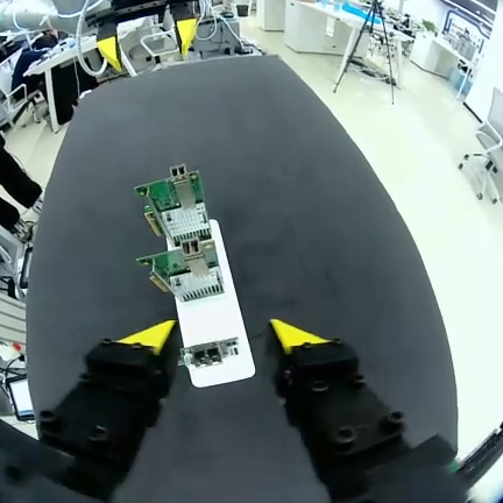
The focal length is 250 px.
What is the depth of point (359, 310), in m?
0.293
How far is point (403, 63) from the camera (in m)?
2.511
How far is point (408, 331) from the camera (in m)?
0.268
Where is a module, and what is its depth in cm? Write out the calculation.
Position in the image: (176, 213)
Opposite edges: (144, 211), (203, 200)
Apparent size = √((203 − 144)² + (211 − 200)²) = 60 px
True size ≈ 6.6 cm
Depth = focal length × true size ÷ apparent size = 250 × 6.6 ÷ 60 = 27.5 cm
